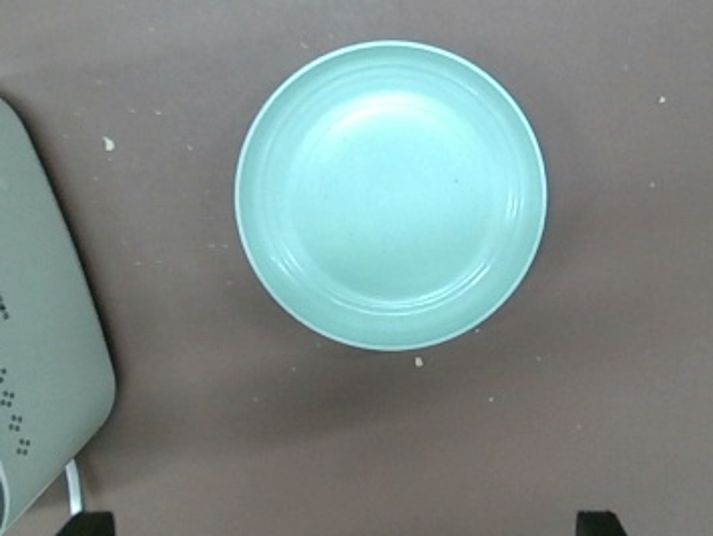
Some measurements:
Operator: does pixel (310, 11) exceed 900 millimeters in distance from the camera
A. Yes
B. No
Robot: B. No
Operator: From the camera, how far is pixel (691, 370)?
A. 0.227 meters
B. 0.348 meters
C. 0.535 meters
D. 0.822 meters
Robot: C. 0.535 meters
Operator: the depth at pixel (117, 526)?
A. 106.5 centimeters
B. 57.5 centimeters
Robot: B. 57.5 centimeters
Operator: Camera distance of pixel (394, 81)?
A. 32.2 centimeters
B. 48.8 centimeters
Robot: B. 48.8 centimeters
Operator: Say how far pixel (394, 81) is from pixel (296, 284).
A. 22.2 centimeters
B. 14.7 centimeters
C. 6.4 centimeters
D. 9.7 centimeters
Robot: B. 14.7 centimeters
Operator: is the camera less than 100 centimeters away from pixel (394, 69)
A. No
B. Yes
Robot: B. Yes
